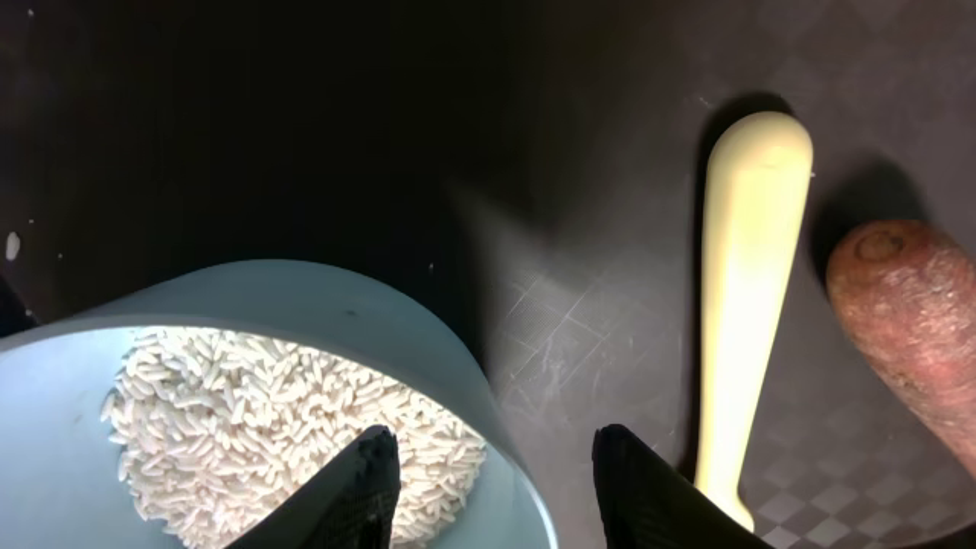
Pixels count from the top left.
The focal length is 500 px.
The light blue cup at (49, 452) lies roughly 0.093 m from the fingertips.
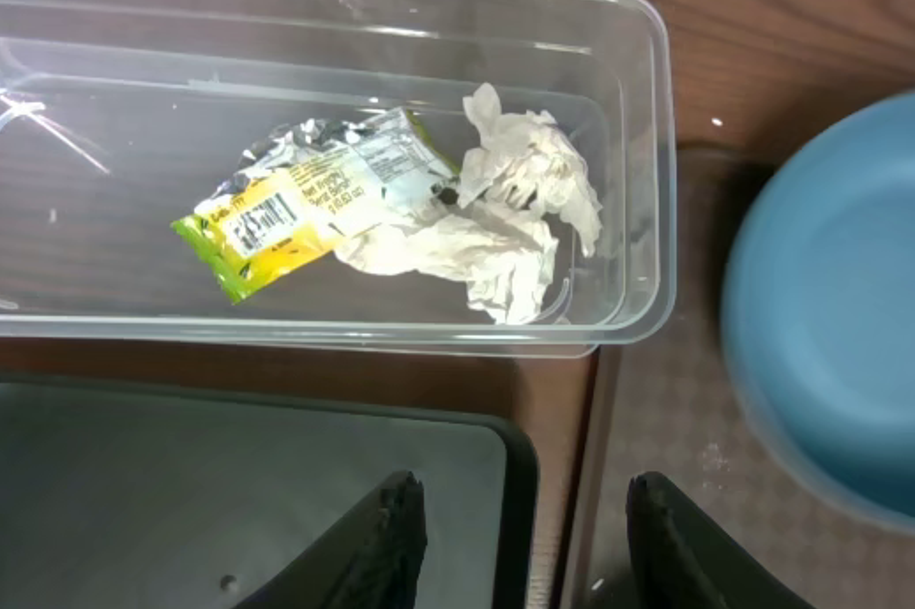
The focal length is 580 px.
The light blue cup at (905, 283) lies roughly 0.312 m from the fingertips.
